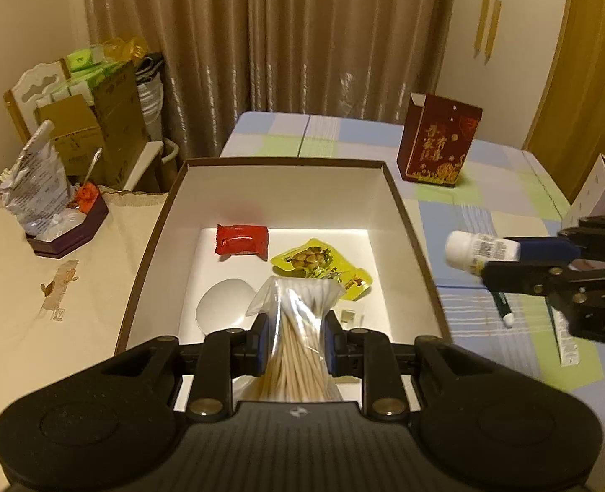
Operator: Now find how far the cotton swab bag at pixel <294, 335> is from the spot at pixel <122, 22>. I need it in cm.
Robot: 184.6 cm
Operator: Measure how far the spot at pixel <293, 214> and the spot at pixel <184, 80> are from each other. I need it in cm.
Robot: 142.2 cm
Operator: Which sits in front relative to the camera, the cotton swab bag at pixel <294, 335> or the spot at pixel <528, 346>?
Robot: the cotton swab bag at pixel <294, 335>
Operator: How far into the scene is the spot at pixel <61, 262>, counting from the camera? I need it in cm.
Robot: 72.6 cm
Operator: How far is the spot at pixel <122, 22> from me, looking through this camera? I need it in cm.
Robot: 113.8 cm
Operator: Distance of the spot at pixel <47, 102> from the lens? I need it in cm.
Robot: 71.5 cm
